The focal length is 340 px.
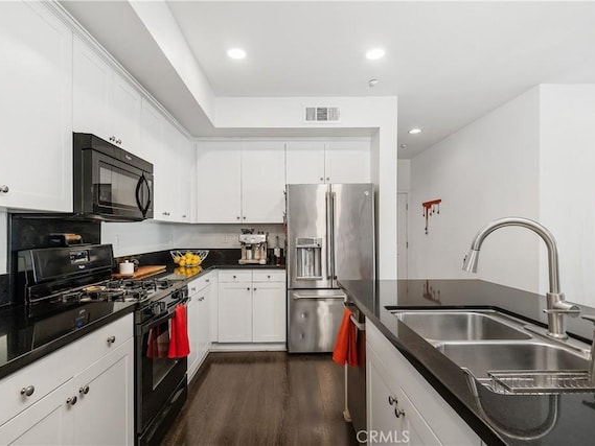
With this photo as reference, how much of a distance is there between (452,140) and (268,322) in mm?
3646

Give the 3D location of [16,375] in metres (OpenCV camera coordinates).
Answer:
(-0.82, 0.45, 0.97)

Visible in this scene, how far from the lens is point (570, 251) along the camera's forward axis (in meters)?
3.21

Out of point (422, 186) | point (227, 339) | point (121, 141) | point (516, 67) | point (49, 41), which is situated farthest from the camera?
point (422, 186)

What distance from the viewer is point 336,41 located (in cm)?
247

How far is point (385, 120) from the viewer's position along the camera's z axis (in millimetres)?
3543

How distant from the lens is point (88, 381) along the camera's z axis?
1.33m

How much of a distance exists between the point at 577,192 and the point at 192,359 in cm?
382

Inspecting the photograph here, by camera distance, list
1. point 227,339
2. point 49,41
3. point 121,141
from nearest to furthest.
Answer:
point 49,41 → point 121,141 → point 227,339

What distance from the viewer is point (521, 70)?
2.96m

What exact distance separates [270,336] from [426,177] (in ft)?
12.7

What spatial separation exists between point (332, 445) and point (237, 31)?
9.08 feet

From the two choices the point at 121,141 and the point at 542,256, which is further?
the point at 542,256

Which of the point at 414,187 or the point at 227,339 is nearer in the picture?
the point at 227,339

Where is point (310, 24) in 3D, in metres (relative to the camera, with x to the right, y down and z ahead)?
(0.08, -1.33, 2.26)

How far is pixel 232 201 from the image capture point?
3948mm

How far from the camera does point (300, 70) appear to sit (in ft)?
9.61

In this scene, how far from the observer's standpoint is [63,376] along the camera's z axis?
46.4 inches

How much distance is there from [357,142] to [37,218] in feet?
10.3

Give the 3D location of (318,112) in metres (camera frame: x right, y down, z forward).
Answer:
(0.22, -1.16, 3.53)

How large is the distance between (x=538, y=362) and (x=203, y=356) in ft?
9.39

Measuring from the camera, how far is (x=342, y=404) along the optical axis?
2.51 meters

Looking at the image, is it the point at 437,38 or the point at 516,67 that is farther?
the point at 516,67
